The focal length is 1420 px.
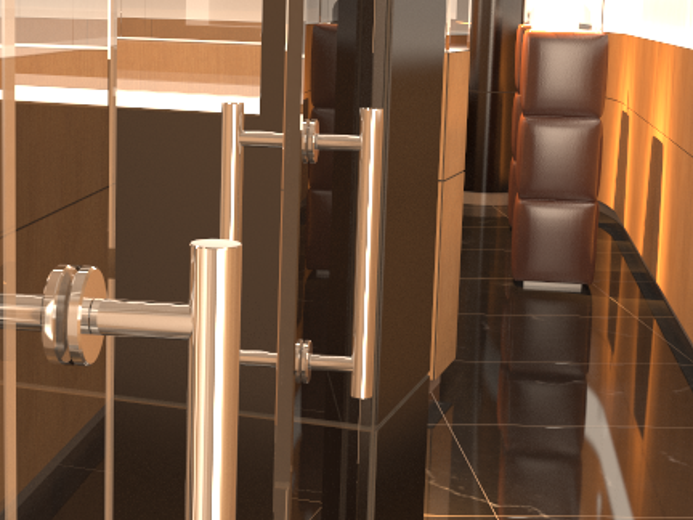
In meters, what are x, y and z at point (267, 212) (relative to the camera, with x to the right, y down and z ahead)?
(-0.13, -0.08, 2.40)

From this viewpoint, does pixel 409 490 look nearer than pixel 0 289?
No

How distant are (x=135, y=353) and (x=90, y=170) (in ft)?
6.11

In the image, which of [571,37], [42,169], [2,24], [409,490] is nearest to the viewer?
[2,24]

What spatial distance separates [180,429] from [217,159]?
0.49 m

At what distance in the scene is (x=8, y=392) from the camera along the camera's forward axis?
1.90ft

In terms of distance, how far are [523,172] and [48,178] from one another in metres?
7.80

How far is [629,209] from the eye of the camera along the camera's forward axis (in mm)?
9873

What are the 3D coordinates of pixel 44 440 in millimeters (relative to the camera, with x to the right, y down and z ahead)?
(-134, 80, 630)

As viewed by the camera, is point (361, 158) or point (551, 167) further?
point (551, 167)

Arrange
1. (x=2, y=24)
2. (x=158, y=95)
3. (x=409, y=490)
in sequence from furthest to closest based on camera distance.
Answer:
(x=409, y=490)
(x=158, y=95)
(x=2, y=24)

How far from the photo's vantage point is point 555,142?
8259mm

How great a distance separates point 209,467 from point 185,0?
5.93ft

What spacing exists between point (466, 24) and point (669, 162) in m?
2.35

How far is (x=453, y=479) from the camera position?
5014 millimetres

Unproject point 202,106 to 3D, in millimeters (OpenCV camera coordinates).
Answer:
(-244, -261, 2406)

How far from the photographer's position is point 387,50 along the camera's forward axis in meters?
2.30

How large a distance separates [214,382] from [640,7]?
955 centimetres

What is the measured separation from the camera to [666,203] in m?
7.91

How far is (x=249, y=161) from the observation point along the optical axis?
2.39 metres

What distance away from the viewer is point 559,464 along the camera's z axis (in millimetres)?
5220

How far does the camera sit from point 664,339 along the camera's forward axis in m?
7.24

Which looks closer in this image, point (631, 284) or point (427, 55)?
point (427, 55)
